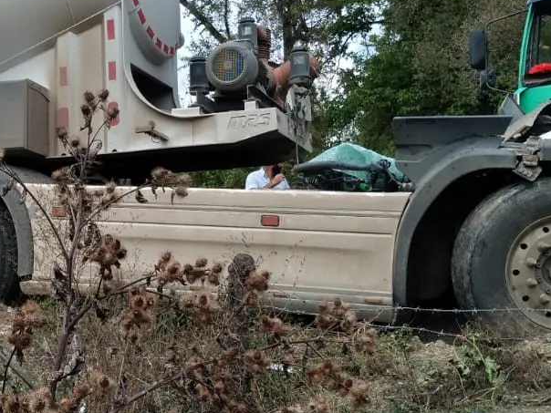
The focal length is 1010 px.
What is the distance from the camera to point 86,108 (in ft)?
9.04

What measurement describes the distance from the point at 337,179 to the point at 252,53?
1.02 m

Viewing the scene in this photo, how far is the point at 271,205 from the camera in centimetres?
551

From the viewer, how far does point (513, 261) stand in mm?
5144

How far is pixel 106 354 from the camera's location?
154 inches

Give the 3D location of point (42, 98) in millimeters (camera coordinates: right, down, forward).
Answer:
(-1532, -715, 6546)

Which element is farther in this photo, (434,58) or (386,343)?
(434,58)

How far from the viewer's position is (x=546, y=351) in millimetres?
4817

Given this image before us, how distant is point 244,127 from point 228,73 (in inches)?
15.4

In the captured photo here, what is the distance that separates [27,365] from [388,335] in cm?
195

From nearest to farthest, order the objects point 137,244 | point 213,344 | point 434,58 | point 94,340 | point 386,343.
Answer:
point 213,344 < point 94,340 < point 386,343 < point 137,244 < point 434,58

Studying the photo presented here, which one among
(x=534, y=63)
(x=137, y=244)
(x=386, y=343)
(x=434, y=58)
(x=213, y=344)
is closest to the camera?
(x=213, y=344)

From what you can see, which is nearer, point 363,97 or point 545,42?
point 545,42

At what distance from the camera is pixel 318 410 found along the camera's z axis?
8.70 feet

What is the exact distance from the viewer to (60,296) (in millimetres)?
2722

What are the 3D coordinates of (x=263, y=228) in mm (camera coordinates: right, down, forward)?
(-71, 117, 5523)

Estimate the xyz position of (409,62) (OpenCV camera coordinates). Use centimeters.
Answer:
(242, -265, 1907)

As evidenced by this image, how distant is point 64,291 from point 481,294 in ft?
9.47

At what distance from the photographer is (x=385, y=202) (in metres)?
5.38

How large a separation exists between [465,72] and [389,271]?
1206cm

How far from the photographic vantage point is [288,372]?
380 cm

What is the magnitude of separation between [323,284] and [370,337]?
8.84 ft
